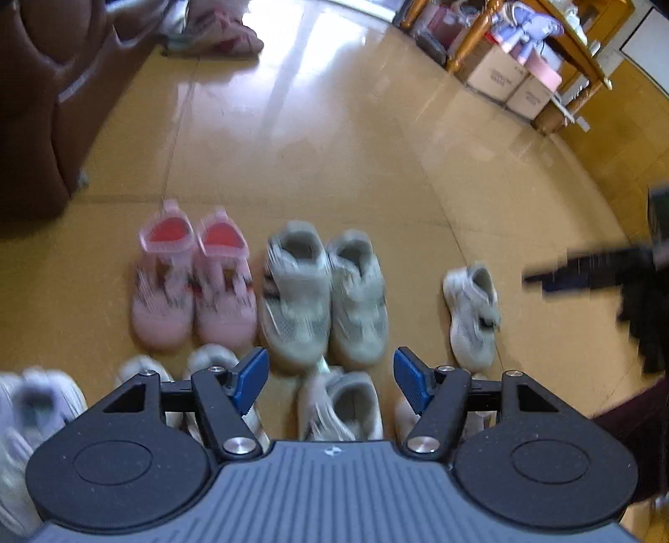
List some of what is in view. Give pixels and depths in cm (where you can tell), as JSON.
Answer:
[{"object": "dark brown leather sofa", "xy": [50, 104]}, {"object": "single grey-white strapped sneaker", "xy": [472, 315], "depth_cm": 39.4}, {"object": "crumpled pink cloth", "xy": [221, 31], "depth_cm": 56.5}, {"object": "wooden table", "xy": [581, 45]}]

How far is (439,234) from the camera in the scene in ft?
1.845

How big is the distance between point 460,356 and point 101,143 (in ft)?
2.153

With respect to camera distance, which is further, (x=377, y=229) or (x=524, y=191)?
(x=524, y=191)

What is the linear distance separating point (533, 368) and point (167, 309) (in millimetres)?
610

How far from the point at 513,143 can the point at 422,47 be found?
0.877 metres

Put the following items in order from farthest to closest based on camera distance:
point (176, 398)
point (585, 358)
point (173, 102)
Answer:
point (585, 358) > point (173, 102) > point (176, 398)

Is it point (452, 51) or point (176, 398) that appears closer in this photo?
point (176, 398)

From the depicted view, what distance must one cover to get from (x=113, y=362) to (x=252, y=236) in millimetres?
240

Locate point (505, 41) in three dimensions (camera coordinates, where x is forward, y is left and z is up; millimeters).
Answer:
(1124, -942, 1285)

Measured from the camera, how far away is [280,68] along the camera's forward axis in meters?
0.679

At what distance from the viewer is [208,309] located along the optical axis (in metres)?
0.298

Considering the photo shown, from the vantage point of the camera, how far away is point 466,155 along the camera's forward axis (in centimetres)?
81.1

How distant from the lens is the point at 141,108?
0.445 m

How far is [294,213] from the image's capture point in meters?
0.455

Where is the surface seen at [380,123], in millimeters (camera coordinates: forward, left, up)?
(699, -120, 384)

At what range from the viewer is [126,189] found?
0.369 m

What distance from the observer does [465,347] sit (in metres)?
0.392
